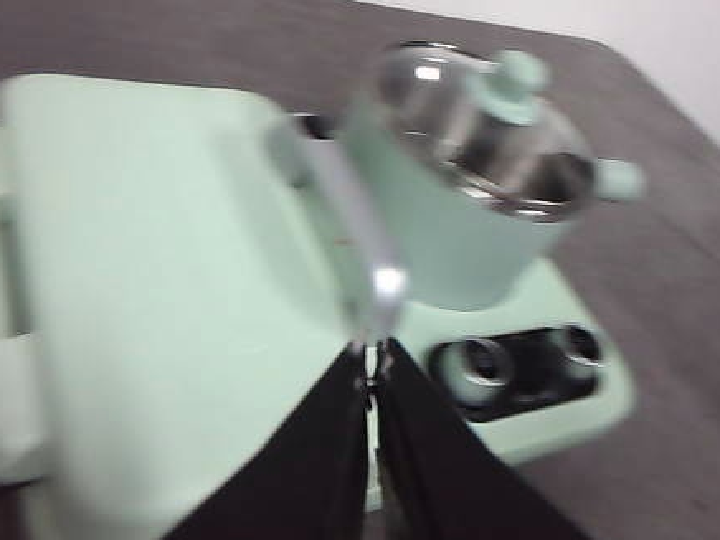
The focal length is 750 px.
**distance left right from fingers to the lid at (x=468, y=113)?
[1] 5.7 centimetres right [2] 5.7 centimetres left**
1

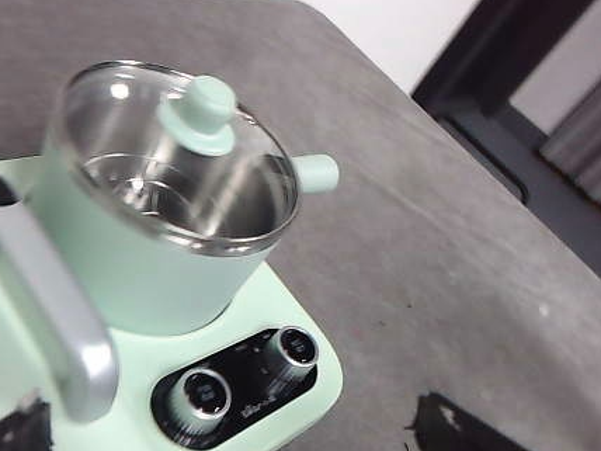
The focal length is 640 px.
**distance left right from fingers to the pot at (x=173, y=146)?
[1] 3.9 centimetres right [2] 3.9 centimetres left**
2

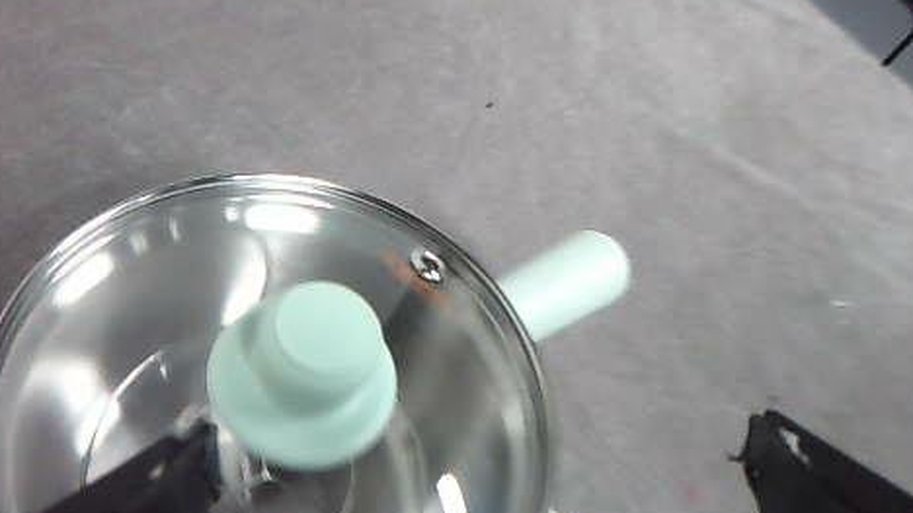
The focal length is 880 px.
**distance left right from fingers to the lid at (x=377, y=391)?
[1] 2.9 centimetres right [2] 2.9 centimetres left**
2

